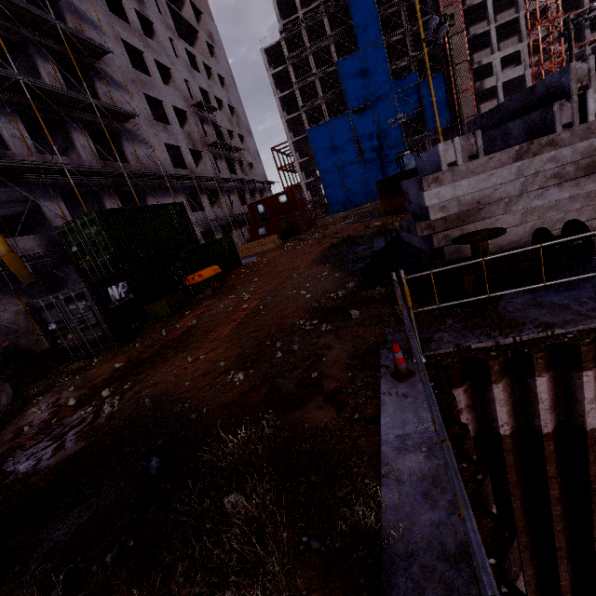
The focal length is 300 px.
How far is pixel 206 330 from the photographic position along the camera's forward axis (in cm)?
959

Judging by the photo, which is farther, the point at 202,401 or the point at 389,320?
the point at 389,320

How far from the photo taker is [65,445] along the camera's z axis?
5508 mm

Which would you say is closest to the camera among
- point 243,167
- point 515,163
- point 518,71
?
point 515,163

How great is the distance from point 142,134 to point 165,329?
65.5ft

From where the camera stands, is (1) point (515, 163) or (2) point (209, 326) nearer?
(1) point (515, 163)

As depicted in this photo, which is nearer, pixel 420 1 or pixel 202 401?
pixel 202 401

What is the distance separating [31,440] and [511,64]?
74899mm

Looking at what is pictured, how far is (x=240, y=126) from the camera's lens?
149 ft

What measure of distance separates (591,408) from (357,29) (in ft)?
211

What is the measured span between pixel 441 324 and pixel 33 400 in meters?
10.6

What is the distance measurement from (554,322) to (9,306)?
1827 cm

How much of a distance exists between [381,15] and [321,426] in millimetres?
72078

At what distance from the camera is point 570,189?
18.4ft

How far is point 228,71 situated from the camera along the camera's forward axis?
4597 cm

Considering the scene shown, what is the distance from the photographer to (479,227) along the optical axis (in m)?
6.22

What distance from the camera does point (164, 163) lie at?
83.5 feet

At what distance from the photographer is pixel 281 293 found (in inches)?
419

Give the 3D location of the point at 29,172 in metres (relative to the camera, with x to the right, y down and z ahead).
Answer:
(-12.97, -6.05, 14.38)

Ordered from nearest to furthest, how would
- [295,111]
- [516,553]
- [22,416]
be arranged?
1. [516,553]
2. [22,416]
3. [295,111]

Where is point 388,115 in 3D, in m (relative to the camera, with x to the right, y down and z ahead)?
(15.87, -31.99, 52.09)

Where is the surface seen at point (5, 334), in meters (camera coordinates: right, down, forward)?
(-12.29, 1.54, 12.51)

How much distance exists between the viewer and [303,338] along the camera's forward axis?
650 cm
